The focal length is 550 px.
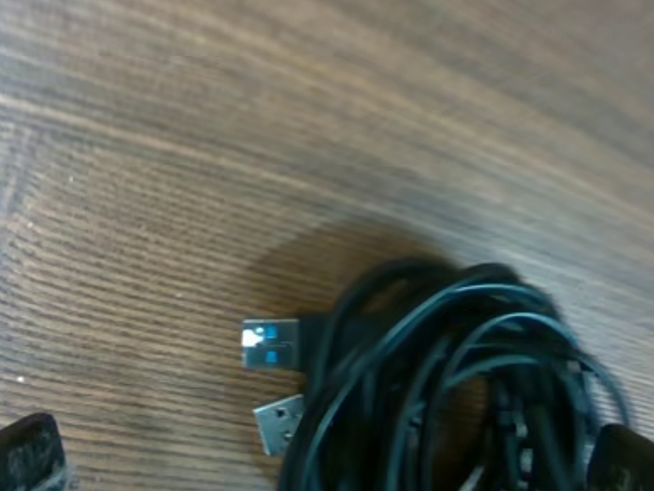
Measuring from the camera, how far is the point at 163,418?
131 millimetres

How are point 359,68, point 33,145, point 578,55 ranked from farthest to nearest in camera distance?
1. point 578,55
2. point 359,68
3. point 33,145

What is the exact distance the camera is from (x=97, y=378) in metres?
0.125

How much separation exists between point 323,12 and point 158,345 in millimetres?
91

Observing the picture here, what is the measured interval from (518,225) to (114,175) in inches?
4.51

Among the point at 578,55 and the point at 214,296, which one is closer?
the point at 214,296

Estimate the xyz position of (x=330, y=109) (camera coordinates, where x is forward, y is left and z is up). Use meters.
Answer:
(0.141, -0.001, 0.035)

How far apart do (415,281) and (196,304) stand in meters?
0.057

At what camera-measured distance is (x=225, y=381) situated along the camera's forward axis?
0.446 feet

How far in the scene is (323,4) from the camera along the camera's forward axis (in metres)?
0.138

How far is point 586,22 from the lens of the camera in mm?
170

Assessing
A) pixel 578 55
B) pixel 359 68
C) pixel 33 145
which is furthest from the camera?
pixel 578 55

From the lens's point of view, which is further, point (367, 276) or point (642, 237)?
point (642, 237)

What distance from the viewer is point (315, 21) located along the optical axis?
138 millimetres

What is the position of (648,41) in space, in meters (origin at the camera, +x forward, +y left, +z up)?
(0.181, -0.107, 0.068)

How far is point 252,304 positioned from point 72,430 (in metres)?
0.049

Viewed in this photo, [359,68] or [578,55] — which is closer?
[359,68]

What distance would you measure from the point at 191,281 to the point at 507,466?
0.336ft

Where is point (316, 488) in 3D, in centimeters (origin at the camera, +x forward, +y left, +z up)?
(12.6, 0.2, -5.6)

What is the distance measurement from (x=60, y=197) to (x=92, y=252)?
0.044 feet

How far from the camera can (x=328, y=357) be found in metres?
0.136

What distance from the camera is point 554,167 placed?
17.0 cm

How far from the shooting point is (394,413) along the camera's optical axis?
12.4cm
